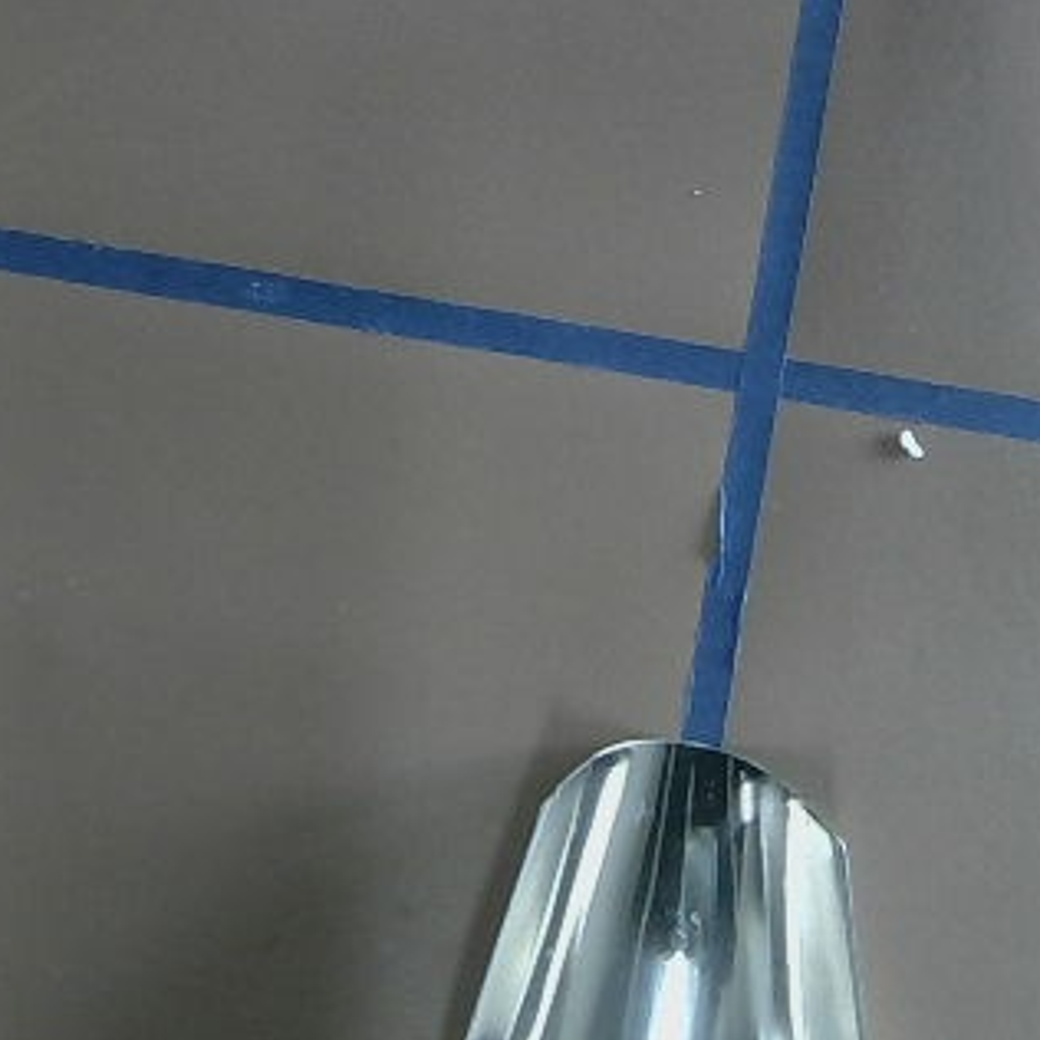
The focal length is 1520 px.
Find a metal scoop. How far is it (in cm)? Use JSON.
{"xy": [666, 1018], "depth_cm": 33.5}
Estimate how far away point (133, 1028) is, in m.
0.351
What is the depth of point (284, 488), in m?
0.360
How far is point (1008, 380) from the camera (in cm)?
37.0
